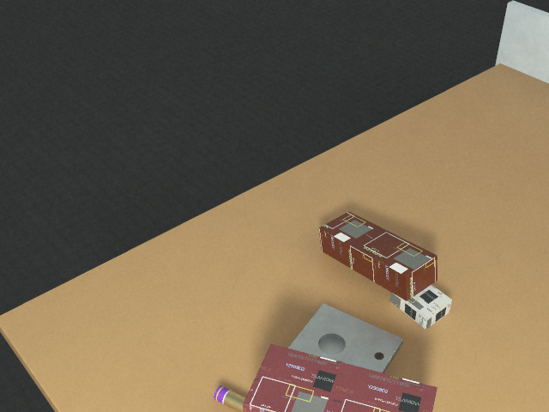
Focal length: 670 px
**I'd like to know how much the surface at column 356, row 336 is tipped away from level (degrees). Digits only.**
0

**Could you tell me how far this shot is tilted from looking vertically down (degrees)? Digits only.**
51

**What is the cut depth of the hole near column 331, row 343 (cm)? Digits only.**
0.9

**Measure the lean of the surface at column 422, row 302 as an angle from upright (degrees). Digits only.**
90

